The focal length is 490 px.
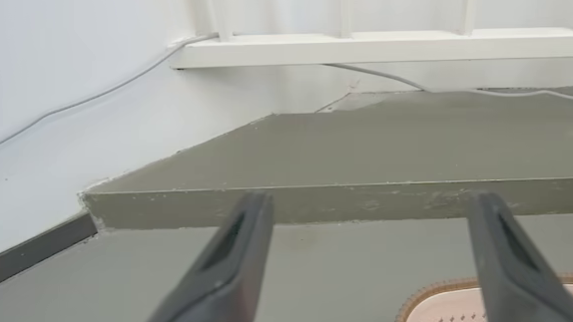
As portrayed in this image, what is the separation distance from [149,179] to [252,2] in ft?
1.139

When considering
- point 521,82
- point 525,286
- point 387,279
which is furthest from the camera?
point 521,82

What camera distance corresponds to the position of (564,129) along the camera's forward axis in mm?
823

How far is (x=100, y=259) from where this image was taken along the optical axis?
2.605 ft

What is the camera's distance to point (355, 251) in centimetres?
73.6

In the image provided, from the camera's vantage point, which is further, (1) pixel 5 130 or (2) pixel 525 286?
(1) pixel 5 130

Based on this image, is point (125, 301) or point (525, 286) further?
point (125, 301)

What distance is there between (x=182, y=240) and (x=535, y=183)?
1.875 feet

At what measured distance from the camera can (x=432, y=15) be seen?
0.955 m

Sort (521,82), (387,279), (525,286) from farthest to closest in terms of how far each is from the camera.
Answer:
(521,82), (387,279), (525,286)

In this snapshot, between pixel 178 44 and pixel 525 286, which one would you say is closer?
pixel 525 286

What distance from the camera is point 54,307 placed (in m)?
0.722

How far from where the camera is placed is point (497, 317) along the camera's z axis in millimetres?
77

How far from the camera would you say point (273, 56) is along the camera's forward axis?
31.13 inches

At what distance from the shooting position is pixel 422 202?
756 mm

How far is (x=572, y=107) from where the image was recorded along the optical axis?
88.6cm

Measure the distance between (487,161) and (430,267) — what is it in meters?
0.217

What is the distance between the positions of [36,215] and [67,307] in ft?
0.500

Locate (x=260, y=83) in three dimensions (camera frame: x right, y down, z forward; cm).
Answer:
(-4.7, -14.7, 93.4)

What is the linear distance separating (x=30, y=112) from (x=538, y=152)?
0.777m

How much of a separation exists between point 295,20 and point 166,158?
1.153 ft

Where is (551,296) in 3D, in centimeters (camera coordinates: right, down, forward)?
(3.9, 2.0, 6.6)

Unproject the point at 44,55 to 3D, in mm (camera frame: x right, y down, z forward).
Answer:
(-317, -140, 689)
